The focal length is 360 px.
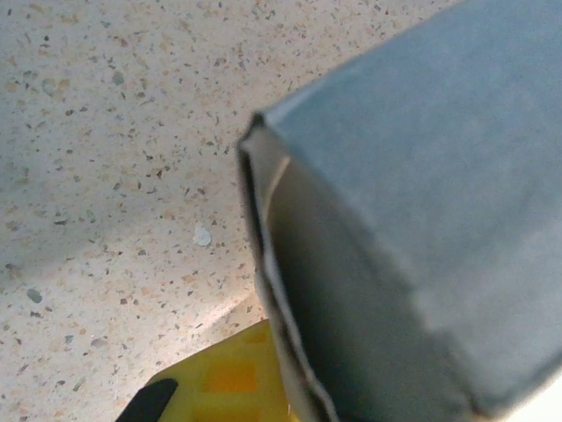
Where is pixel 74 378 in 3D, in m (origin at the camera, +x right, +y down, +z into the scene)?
(-0.076, 0.062, 0.133)

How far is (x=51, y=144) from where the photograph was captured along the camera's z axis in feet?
0.423

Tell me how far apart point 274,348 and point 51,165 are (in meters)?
0.107

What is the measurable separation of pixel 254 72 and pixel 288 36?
1.14 inches

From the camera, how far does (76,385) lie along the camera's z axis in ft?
0.436

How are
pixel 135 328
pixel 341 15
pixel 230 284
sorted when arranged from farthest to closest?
pixel 341 15, pixel 230 284, pixel 135 328

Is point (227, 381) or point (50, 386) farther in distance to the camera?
point (50, 386)

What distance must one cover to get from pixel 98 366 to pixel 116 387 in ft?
0.037

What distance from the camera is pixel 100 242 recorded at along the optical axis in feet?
0.449

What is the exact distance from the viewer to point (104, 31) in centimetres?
13.7

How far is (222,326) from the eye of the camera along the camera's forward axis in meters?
0.162

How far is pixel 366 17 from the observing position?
0.205 m

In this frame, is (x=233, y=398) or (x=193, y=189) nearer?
(x=233, y=398)

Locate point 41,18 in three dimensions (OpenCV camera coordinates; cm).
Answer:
(-8.5, -6.8, 12.7)

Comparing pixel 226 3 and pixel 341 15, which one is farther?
pixel 341 15

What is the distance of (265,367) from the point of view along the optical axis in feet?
0.227

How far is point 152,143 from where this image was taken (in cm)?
14.6

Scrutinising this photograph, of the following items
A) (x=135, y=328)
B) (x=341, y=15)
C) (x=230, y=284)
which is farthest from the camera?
(x=341, y=15)

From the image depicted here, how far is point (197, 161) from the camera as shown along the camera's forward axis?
156mm

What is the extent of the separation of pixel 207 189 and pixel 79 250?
2.16 inches

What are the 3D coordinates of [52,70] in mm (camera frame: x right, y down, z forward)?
(-82, -50, 129)

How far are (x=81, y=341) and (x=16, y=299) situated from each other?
27 mm

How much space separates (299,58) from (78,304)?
0.148m
